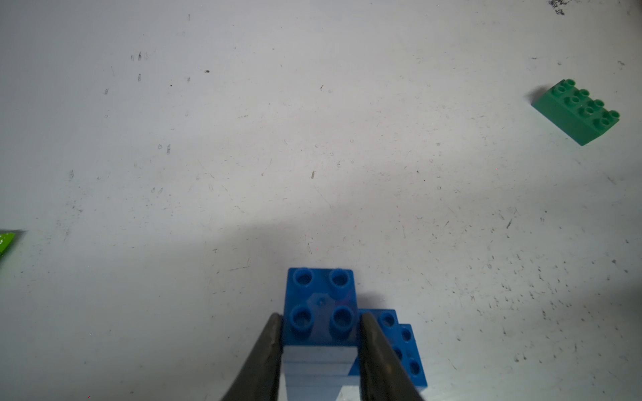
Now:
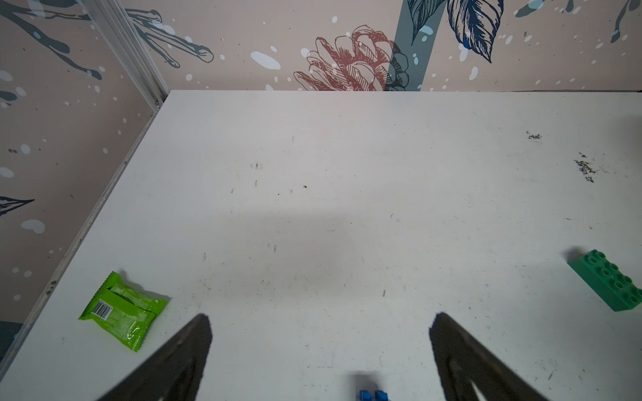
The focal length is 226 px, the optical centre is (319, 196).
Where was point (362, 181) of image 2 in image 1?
[284, 53]
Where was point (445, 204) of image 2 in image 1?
[389, 64]
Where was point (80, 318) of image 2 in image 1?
out of view
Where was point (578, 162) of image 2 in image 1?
out of view
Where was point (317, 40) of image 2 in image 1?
out of view
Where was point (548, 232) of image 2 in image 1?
[511, 76]
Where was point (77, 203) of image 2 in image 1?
out of view
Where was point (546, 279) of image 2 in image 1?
[507, 126]
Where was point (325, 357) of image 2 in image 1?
[239, 257]
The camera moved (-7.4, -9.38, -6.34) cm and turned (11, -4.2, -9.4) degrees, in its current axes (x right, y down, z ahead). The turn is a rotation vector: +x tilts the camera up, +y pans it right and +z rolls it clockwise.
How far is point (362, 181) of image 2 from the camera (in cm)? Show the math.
In image 1: (284, 53)
Lens distortion: small, but non-square pixels can throw off triangulation
Depth by eye ≈ 38.7 cm
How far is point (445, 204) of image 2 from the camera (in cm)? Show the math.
In image 1: (389, 64)
Lens distortion: small, but non-square pixels can throw off triangulation
Depth by eye ≈ 36.2 cm
